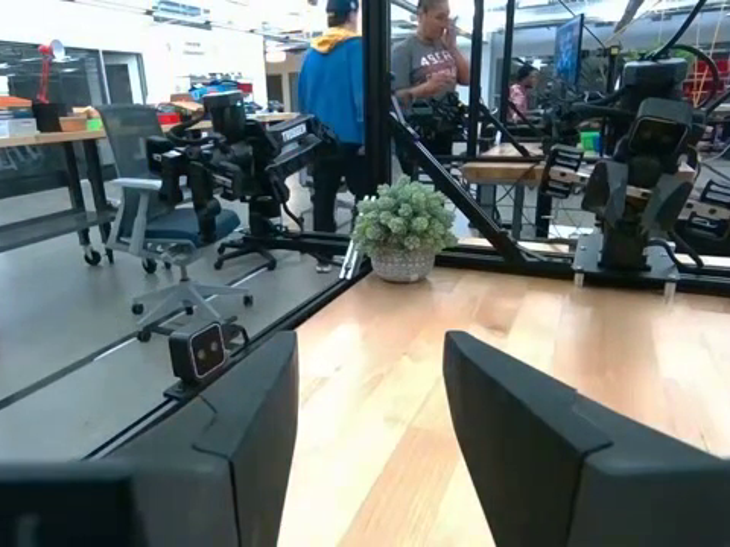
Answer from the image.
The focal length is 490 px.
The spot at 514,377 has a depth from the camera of 8 cm.
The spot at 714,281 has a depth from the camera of 60 cm.
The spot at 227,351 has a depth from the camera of 44 cm.
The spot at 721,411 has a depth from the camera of 39 cm.
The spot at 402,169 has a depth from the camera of 72 cm.
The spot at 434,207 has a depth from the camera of 61 cm.
